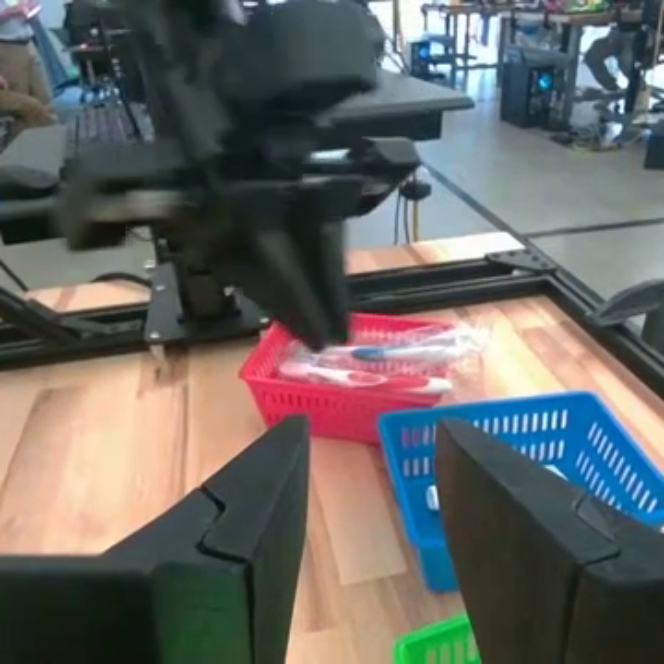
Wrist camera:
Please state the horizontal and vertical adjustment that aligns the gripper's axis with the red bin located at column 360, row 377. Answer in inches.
right 0.6 in and down 5.2 in
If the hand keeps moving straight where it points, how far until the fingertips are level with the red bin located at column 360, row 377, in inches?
12.4 in
